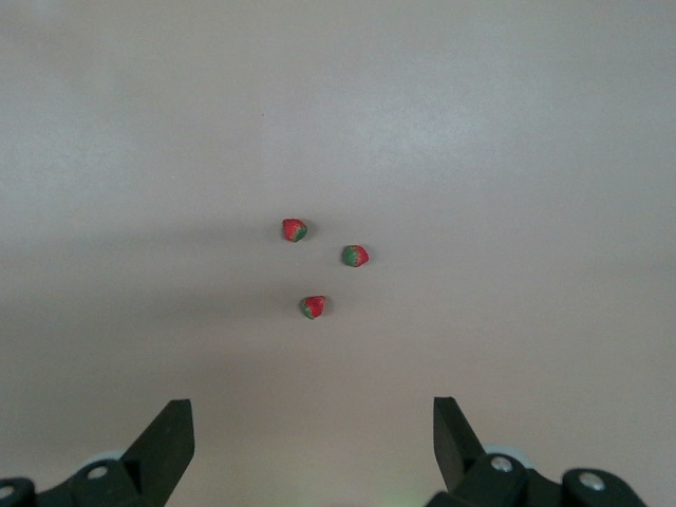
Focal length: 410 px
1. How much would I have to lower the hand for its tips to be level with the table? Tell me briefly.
The tool tip's height over the table is 446mm.
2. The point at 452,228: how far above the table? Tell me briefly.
Measured up from the table, the point at 452,228 is at 0mm.
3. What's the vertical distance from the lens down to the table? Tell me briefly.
The camera is 593mm above the table.
